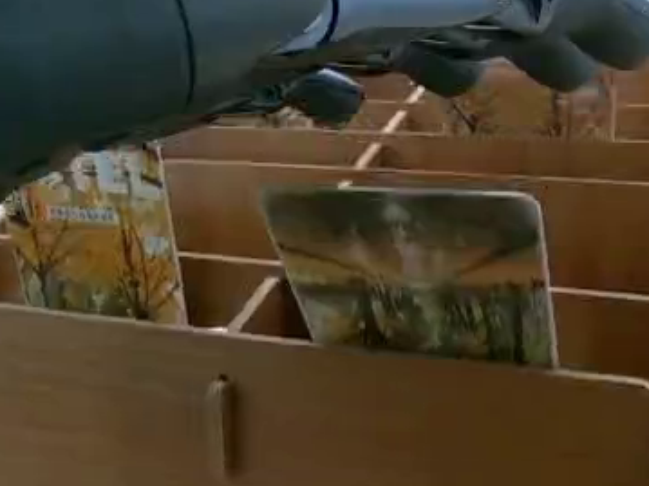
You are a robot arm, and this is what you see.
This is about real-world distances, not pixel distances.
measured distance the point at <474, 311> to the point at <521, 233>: 2 centimetres
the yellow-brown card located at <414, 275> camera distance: 14 centimetres
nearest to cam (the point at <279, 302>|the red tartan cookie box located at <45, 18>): no red tartan cookie box in this image
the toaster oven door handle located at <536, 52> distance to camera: toaster oven door handle not visible
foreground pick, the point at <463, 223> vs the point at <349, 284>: the point at <463, 223>
